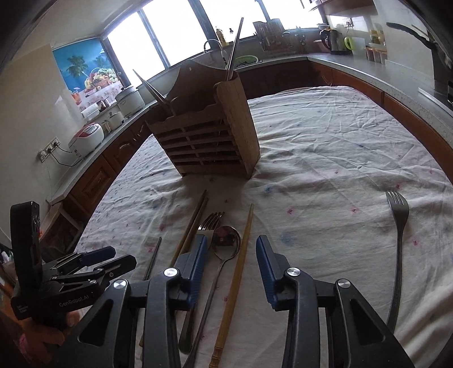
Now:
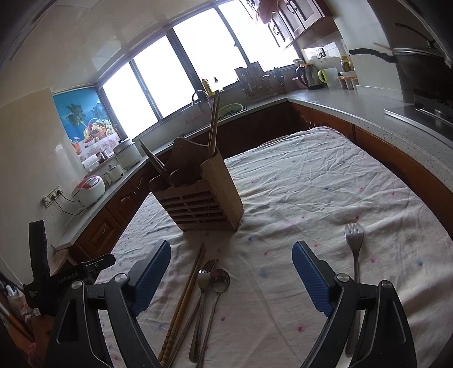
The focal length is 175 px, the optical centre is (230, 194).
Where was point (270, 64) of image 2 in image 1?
[292, 24]
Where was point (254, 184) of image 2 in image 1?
[272, 128]
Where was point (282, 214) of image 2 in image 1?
[309, 165]
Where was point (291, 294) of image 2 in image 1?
[324, 272]
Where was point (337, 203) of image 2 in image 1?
[374, 164]
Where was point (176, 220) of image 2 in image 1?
[174, 160]
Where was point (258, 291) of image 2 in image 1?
hidden
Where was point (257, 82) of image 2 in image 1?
[276, 38]
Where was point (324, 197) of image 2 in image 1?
[360, 155]
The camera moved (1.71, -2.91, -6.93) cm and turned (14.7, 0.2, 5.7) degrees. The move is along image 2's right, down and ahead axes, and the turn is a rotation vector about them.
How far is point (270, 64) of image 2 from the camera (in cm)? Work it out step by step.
In image 1: (292, 24)
Lens distortion: too large to triangulate
Depth by eye ≈ 157.9 cm
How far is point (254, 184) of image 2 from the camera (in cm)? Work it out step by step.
In image 1: (272, 128)
Lens distortion: too large to triangulate
Depth by eye ≈ 42.2 cm
